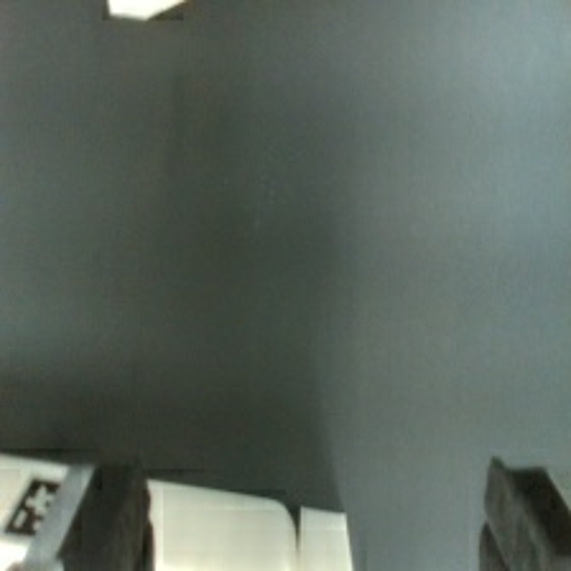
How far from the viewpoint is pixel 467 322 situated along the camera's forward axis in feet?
0.559

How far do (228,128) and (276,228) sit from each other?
0.094ft

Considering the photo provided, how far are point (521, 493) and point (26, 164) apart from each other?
0.565 feet

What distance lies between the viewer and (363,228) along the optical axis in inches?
6.40

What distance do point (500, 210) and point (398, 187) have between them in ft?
0.137

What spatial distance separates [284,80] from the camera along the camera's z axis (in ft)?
0.500

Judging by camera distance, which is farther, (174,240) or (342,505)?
(342,505)

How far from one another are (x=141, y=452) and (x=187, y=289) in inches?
1.91

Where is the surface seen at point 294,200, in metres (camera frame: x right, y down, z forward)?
(0.002, -0.018, 0.160)

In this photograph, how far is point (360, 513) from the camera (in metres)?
0.186

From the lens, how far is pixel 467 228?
163mm

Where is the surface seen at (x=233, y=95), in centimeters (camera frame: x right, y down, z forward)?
(-2.1, -4.0, 15.3)

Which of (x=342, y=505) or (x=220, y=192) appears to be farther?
(x=342, y=505)

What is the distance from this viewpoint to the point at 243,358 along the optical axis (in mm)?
171

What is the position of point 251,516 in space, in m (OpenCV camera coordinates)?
(-0.017, 0.058, 0.176)

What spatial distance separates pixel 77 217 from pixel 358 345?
4.62 inches

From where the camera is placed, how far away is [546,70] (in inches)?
6.04

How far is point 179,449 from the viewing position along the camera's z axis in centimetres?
17.8

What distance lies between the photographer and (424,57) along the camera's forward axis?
0.498 feet

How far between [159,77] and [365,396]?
0.365 feet

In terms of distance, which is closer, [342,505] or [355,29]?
[355,29]
